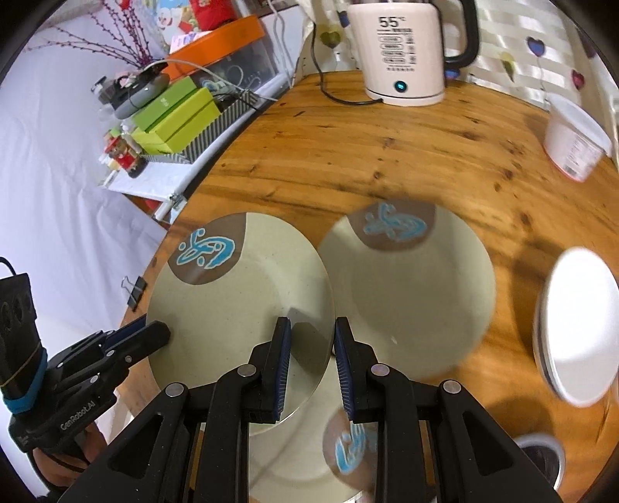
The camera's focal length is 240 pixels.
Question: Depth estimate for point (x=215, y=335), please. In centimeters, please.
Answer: Roughly 14.4 cm from the viewpoint.

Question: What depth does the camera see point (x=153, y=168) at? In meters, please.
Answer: Approximately 0.485 m.

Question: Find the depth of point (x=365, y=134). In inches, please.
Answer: 11.1 in.

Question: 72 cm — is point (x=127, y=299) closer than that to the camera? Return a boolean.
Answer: false

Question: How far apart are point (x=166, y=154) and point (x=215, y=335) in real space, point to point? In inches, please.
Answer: About 18.0 in apart.

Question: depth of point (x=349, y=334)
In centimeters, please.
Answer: That's 10.3 cm.

